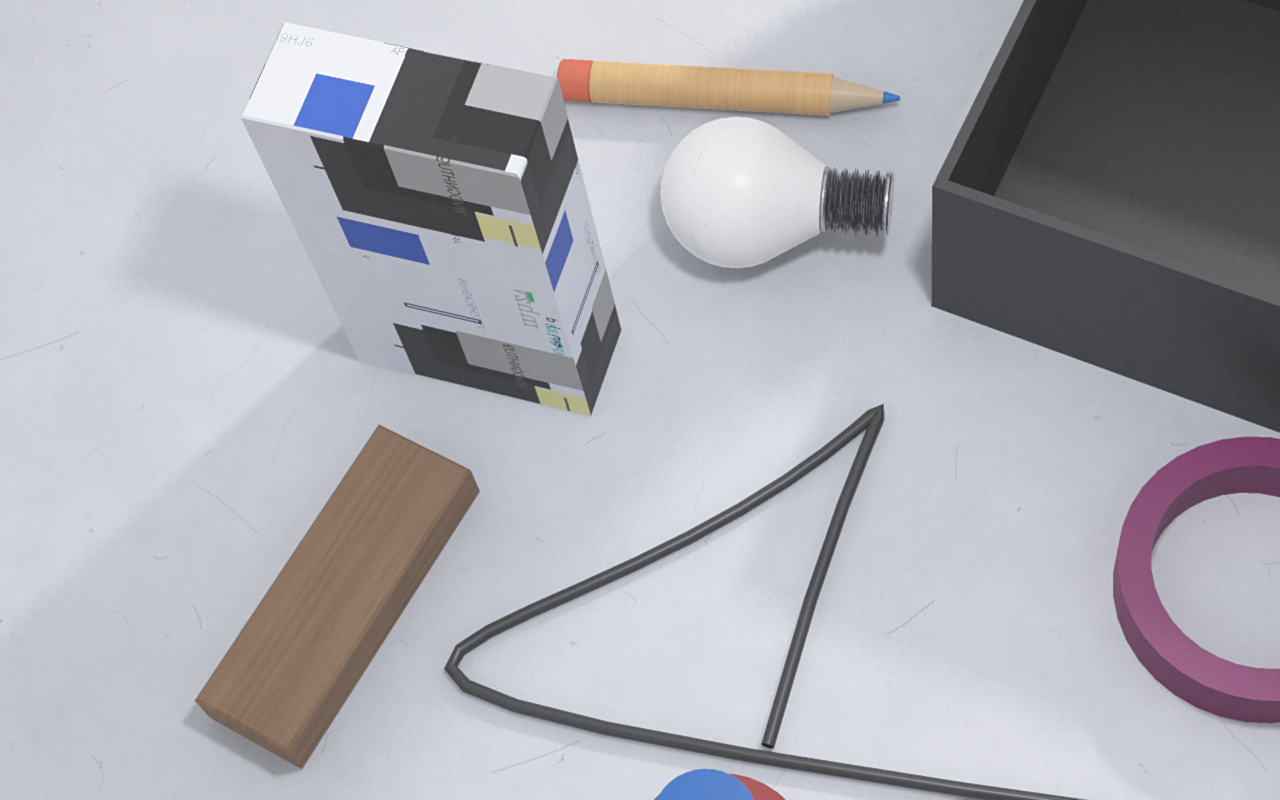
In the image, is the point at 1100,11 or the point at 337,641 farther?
the point at 1100,11

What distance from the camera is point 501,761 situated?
0.81m

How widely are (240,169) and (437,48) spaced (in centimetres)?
9.7

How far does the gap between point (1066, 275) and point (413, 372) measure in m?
0.26

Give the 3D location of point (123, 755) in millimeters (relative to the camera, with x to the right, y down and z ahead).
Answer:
(-189, 130, 824)

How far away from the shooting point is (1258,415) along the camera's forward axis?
0.82 meters

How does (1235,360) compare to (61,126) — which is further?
(61,126)

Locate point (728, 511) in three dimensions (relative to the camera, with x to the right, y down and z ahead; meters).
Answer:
(0.033, 0.041, 0.835)

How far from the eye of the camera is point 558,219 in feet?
2.50

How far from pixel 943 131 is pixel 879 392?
11.9 cm

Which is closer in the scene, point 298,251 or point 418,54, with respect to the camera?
point 418,54

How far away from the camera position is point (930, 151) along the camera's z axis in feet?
2.95

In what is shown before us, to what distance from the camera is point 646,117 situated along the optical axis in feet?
3.02

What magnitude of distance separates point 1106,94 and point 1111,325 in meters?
0.13

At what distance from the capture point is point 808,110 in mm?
904

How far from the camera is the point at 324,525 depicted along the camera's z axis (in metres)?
0.83

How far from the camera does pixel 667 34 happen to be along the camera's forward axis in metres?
0.94
